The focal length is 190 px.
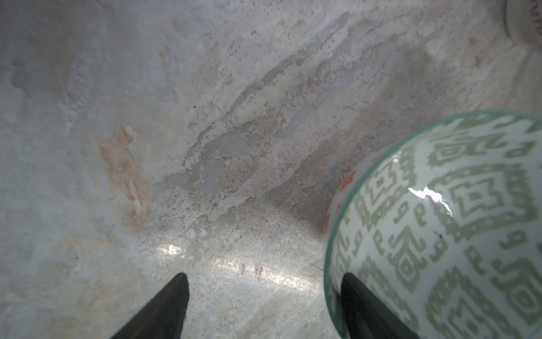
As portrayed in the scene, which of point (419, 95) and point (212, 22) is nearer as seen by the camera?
point (212, 22)

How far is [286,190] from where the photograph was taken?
0.13m

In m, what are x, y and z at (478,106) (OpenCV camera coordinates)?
(0.157, -0.047, 0.141)

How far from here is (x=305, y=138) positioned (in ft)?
0.41

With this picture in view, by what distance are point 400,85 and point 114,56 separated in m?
0.17

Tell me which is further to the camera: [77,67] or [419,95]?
[419,95]

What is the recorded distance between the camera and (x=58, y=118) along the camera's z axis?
101 millimetres

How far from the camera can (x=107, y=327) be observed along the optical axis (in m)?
0.12

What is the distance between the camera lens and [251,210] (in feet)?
0.41

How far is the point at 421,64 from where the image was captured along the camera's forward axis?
0.423ft

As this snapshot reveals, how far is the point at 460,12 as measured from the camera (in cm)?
12.8

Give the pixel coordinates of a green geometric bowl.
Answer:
[439,219]

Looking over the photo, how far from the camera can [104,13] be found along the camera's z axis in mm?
98

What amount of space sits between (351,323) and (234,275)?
2.94 inches

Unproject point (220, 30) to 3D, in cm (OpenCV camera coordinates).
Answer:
(-2.6, -7.6, 10.7)

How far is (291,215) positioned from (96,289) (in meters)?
0.13

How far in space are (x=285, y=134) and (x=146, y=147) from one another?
0.269ft
